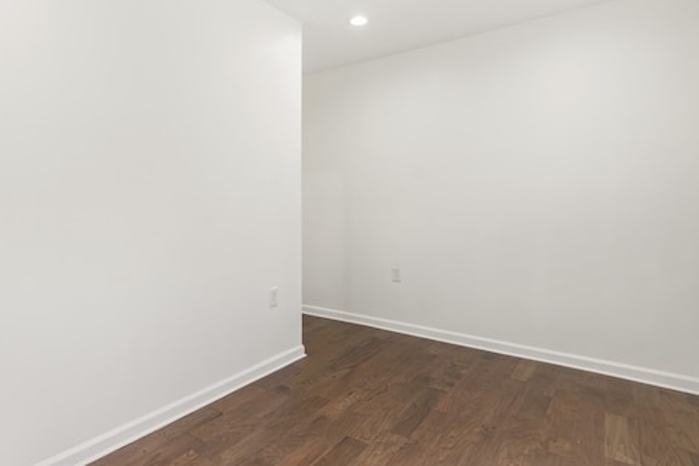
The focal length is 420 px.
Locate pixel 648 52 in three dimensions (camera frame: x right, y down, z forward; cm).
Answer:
(177, -108, 263)

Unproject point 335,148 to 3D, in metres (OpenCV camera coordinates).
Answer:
(-0.14, -0.79, 3.91)

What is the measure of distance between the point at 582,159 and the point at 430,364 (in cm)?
167

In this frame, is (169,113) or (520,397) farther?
(520,397)

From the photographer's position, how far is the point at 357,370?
2799 mm

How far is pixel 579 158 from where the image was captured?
2865mm

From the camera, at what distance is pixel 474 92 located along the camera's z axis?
10.5 feet

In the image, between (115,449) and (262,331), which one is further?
(262,331)

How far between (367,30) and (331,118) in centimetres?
102

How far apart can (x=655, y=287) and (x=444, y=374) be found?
4.44ft

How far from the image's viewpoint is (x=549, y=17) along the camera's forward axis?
114 inches

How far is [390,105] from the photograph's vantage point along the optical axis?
3.58 meters

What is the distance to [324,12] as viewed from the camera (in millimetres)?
2697

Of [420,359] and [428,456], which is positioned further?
[420,359]

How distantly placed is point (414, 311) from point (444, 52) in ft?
6.86

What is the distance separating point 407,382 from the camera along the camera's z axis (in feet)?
8.69

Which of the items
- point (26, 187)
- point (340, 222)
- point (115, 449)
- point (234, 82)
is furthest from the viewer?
point (340, 222)

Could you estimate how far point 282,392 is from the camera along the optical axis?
2.44 m

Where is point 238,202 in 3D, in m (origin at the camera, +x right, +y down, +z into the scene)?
(-0.66, -0.18, 2.43)

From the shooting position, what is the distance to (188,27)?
2043 millimetres

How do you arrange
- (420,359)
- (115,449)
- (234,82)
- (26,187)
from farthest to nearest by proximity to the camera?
(420,359) > (234,82) > (115,449) > (26,187)

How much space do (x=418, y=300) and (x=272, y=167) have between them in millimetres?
1688

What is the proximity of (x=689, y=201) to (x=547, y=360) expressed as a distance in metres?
1.30
